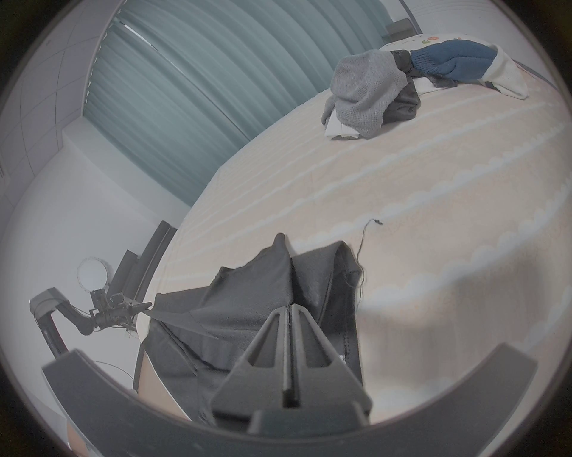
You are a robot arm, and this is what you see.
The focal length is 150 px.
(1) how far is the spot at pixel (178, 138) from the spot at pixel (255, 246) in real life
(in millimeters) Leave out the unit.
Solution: 1907
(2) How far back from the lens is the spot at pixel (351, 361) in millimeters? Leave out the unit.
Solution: 87
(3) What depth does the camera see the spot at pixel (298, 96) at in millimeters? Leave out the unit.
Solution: 1017
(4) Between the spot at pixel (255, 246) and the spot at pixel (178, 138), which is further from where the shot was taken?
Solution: spot at pixel (178, 138)
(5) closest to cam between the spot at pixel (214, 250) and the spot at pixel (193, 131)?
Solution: spot at pixel (214, 250)
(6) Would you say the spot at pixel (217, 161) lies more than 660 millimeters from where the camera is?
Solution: Yes
